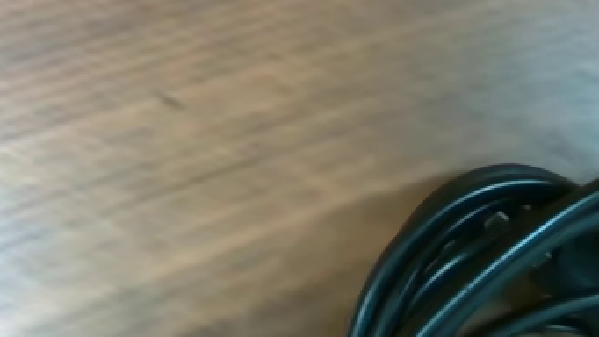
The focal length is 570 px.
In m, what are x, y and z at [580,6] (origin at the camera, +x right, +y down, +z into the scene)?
(0.059, -0.034, 0.116)

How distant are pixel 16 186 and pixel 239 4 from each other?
0.161ft

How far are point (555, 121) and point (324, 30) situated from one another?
51 millimetres

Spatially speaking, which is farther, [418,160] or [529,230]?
[418,160]

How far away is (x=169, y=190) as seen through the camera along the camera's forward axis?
0.341 ft

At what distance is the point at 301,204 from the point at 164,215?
24 mm

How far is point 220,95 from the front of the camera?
106 mm

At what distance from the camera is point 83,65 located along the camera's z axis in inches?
4.08

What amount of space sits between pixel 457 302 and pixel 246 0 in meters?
0.065

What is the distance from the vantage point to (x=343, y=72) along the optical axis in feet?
0.357

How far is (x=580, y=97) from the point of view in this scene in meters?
0.115

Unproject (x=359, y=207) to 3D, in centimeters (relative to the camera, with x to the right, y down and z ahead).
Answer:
(1.2, 0.8, 10.8)

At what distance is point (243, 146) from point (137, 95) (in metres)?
0.020

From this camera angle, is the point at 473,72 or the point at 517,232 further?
the point at 473,72

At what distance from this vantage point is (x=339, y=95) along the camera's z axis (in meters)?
0.109

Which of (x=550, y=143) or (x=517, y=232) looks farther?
(x=550, y=143)

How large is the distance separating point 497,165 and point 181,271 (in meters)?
0.063

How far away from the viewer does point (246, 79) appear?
0.107 metres

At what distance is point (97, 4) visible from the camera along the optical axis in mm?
104

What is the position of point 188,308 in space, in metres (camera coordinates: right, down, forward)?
(-0.019, 0.025, 0.103)

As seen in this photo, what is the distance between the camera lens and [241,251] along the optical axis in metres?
0.105
